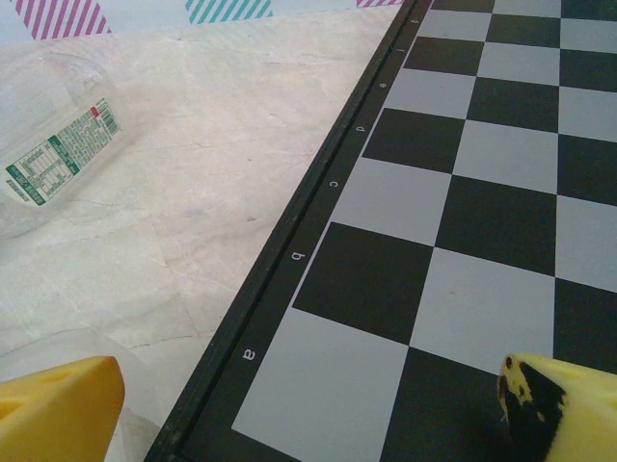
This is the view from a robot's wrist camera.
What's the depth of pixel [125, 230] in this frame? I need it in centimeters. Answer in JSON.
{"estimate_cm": 21.2}
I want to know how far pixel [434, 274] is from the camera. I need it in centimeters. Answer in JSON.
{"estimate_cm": 13.2}
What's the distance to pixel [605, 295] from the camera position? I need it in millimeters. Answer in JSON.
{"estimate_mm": 121}
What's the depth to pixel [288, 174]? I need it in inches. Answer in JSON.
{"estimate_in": 9.0}
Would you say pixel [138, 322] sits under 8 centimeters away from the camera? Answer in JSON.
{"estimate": false}
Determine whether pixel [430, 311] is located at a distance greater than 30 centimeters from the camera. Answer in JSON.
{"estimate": false}
